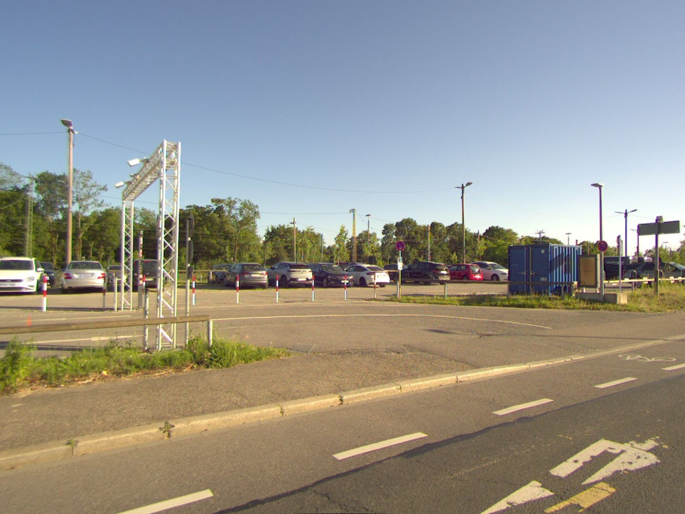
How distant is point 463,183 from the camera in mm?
37597

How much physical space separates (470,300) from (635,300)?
6.35 m

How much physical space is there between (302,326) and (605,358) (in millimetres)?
6286

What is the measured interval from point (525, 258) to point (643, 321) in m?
6.97

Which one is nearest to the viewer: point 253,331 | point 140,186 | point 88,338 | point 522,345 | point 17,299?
point 88,338

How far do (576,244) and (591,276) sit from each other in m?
3.14

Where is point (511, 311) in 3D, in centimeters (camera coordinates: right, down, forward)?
(559, 173, 1385)

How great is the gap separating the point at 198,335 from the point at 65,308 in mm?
7256

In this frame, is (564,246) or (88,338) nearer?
(88,338)

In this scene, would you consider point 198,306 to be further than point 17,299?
No

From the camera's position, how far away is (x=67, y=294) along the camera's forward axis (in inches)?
664

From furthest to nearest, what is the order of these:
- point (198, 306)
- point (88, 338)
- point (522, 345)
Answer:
point (198, 306)
point (522, 345)
point (88, 338)

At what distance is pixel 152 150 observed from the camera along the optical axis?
8030 millimetres

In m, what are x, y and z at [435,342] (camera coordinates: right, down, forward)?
(1.92, 1.70, 8.69)

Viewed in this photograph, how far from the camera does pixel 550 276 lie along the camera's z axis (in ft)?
61.1

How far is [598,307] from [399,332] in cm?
1009

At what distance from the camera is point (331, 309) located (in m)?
13.2

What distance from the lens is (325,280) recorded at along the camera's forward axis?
996 inches

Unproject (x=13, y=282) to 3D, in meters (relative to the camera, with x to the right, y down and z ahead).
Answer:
(-13.37, 1.01, 17.18)

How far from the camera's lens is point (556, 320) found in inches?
476

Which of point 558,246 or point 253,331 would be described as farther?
point 558,246

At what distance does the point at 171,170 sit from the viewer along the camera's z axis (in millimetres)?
7578

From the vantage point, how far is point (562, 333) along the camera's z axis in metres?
10.2
